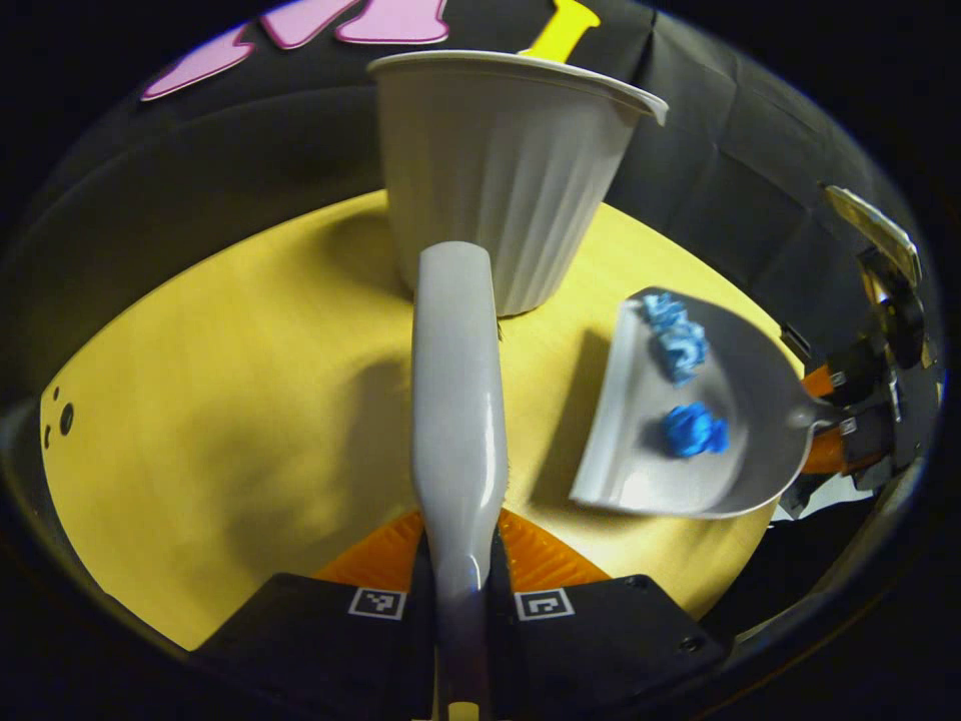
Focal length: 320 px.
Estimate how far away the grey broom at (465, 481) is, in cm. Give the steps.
Real size ~ 3.1 cm
Endpoints: (413, 481), (507, 481)
Size in pixels = 507 - 413 = 94 px
Distance = focal length * real size / size in pixels = 320 * 3.1 / 94 = 10.6 cm
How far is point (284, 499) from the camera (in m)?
0.20
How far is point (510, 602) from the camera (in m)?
0.07
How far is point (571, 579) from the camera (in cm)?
7.9
